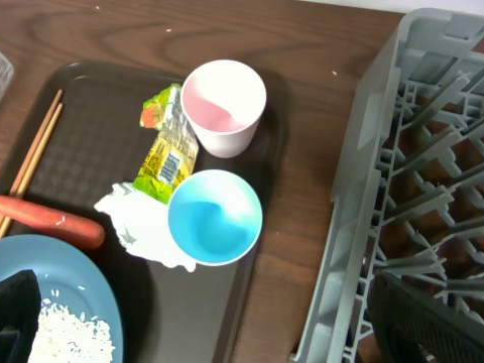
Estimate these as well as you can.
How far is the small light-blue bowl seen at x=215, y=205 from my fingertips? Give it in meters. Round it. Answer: 0.22 meters
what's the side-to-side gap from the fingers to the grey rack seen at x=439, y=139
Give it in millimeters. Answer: 190 millimeters right
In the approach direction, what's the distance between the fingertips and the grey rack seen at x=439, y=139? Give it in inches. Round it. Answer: 7 inches
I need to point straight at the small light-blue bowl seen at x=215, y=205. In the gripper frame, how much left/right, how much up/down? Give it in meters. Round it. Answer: 0.01 meters right / 0.08 meters down
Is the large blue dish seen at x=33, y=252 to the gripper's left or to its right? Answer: Left
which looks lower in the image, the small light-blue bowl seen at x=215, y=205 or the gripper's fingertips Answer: The gripper's fingertips
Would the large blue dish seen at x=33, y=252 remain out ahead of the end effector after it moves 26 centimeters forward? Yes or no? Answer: No
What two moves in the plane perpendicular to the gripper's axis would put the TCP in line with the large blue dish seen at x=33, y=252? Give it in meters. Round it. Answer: 0.17 meters left / 0.12 meters down
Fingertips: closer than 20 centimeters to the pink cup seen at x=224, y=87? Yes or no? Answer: No
